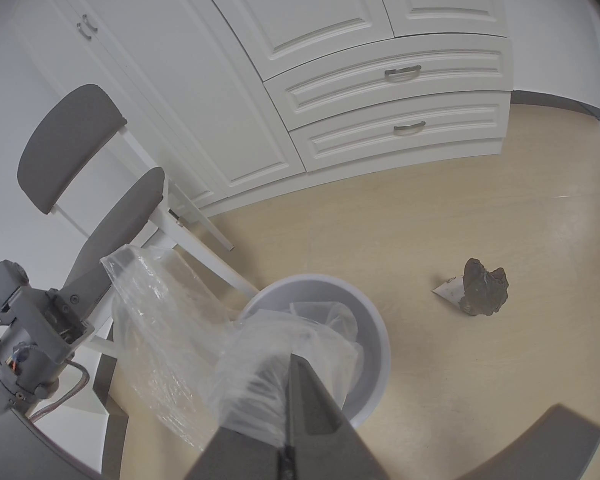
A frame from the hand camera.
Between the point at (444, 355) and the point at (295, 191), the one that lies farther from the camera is the point at (295, 191).
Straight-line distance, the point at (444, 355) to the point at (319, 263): 0.402 m.
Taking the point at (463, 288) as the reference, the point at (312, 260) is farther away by 0.272 m.
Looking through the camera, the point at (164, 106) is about 0.547 m away.
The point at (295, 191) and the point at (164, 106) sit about 0.631 m from each other.
